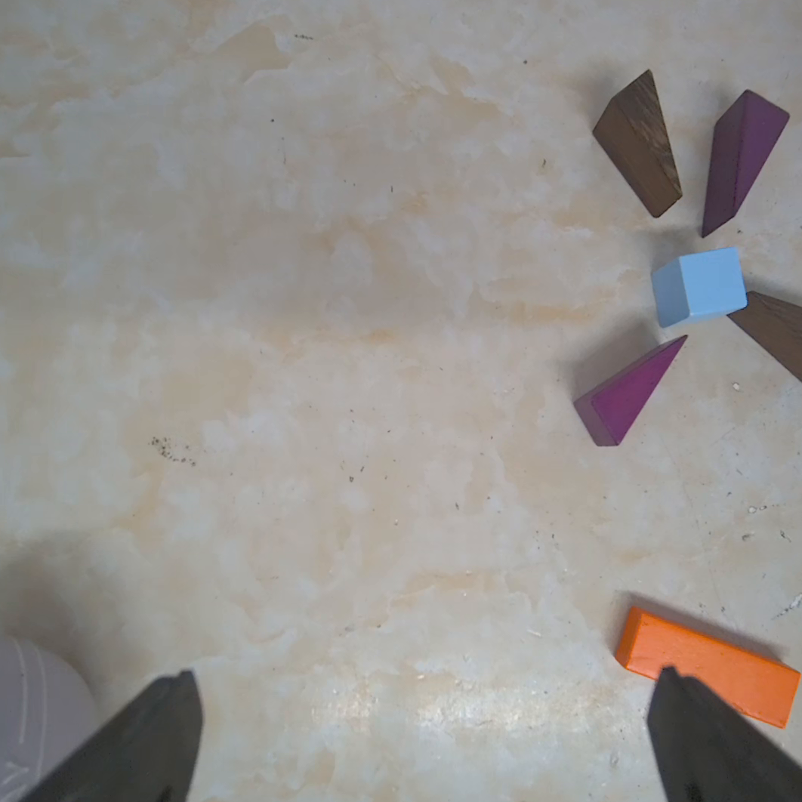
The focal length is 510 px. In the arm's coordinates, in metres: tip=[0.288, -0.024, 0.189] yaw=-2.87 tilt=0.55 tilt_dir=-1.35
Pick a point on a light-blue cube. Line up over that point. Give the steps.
Light-blue cube: at (698, 285)
Where the gripper would land: (402, 532)
Gap right in the picture ≈ 0.148 m
Gap up in the picture ≈ 0.119 m
Picture right, in the arm's axes = (cos(yaw), sin(yaw)) = (cos(-2.87), sin(-2.87)) = (-0.963, -0.268)
Picture up, in the arm's axes = (-sin(yaw), cos(yaw)) = (0.268, -0.963)
Move = gap right × picture right + gap up × picture up = 0.148 × (-0.963, -0.268) + 0.119 × (0.268, -0.963) = (-0.111, -0.154) m
New position = tip + move = (0.288, -0.024) + (-0.111, -0.154) = (0.177, -0.178) m
Distance to move = √((-0.111)² + (-0.154)²) = 0.190 m
Lined up to begin with (within 0.02 m)? 0.190 ≥ 0.02, so no
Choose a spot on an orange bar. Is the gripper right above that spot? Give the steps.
Orange bar: at (753, 682)
Where the gripper would land: (402, 532)
Gap right in the picture ≈ 0.179 m
Gap up in the picture ≈ -0.069 m
Picture right, in the arm's axes = (cos(yaw), sin(yaw)) = (cos(-2.87), sin(-2.87)) = (-0.963, -0.268)
Picture up, in the arm's axes = (-sin(yaw), cos(yaw)) = (0.268, -0.963)
Move = gap right × picture right + gap up × picture up = 0.179 × (-0.963, -0.268) + (-0.069) × (0.268, -0.963) = (-0.191, 0.018) m
New position = tip + move = (0.288, -0.024) + (-0.191, 0.018) = (0.097, -0.006) m
Distance to move = √((-0.191)² + 0.018²) = 0.192 m
Lined up (within 0.02 m)? 0.192 ≥ 0.02, so no
